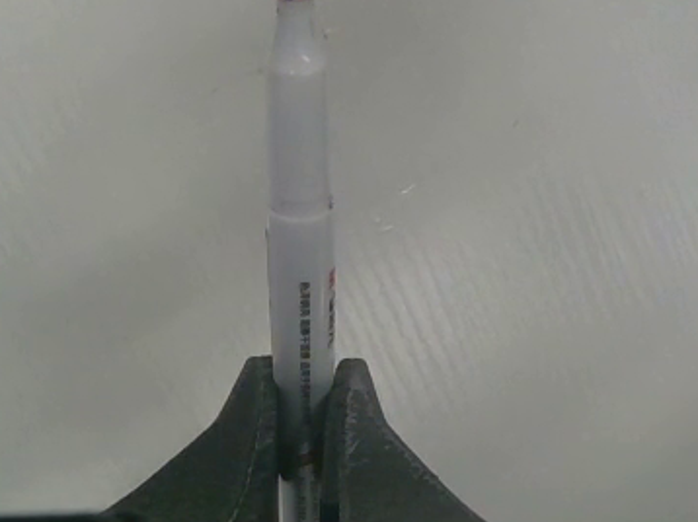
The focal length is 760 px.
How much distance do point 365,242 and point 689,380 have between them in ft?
0.442

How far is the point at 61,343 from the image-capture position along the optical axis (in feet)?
0.611

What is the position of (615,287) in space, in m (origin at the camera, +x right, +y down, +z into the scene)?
(0.088, 0.009, 0.251)

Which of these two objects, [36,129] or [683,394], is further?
[683,394]

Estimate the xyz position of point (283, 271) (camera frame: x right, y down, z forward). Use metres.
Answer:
(-0.009, 0.002, 0.110)

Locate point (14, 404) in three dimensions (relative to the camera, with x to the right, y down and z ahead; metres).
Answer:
(-0.081, 0.034, 0.183)

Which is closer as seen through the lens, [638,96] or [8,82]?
[8,82]

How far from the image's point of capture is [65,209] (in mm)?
184

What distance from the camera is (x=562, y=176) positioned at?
0.240 m

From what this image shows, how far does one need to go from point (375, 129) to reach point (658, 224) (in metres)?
0.109

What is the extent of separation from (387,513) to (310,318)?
0.040 meters

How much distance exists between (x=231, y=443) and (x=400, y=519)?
0.103 ft

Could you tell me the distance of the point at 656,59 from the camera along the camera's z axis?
251 millimetres

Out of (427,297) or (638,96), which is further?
(638,96)

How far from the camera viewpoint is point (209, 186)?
19.7cm

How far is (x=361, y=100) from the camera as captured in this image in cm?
21.2

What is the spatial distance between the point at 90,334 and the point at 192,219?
0.038 m

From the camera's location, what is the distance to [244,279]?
0.202 meters

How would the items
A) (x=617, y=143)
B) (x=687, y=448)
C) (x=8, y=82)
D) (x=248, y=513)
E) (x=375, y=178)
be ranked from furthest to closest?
(x=687, y=448), (x=617, y=143), (x=375, y=178), (x=8, y=82), (x=248, y=513)

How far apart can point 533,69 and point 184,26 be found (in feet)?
0.351

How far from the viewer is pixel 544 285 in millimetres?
240

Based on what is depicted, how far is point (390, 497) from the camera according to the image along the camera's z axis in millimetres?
84

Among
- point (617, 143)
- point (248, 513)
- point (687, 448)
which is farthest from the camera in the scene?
point (687, 448)
